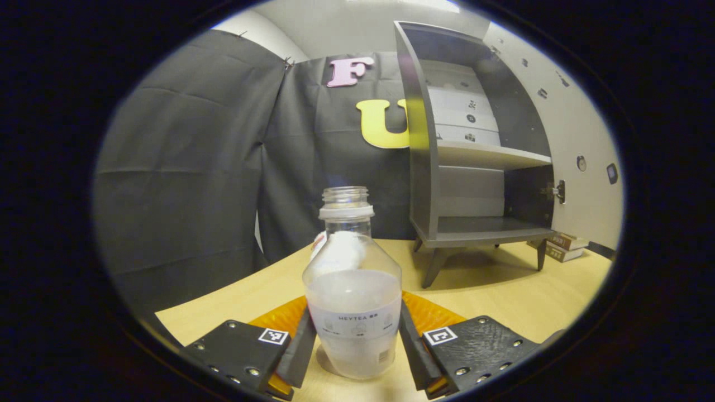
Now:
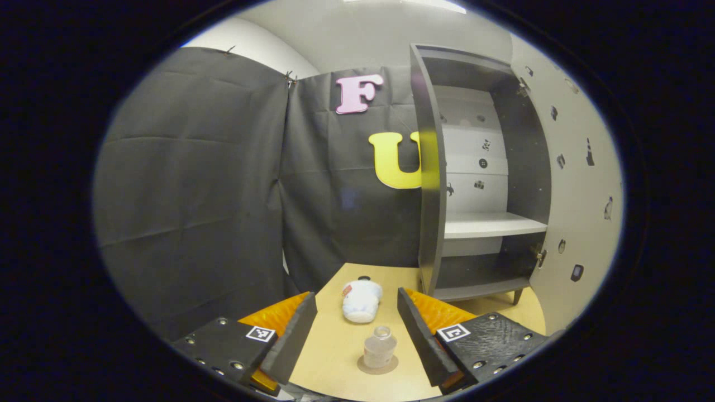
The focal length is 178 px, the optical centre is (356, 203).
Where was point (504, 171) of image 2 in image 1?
[494, 128]
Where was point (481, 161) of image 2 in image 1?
[469, 116]
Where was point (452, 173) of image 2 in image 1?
[440, 124]
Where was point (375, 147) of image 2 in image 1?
[362, 112]
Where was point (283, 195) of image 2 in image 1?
[265, 158]
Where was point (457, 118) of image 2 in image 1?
[441, 82]
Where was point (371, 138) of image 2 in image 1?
[358, 105]
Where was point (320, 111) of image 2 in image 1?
[312, 85]
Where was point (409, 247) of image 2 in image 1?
[398, 214]
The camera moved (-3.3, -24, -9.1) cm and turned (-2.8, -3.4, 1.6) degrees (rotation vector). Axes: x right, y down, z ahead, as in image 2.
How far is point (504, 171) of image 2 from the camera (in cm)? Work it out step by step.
Same point in image 1: (494, 128)
Lens distortion: too large to triangulate
Depth ≈ 55.2 cm
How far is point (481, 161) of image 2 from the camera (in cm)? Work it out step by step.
Same point in image 1: (469, 116)
Lens distortion: too large to triangulate
Depth ≈ 58.0 cm
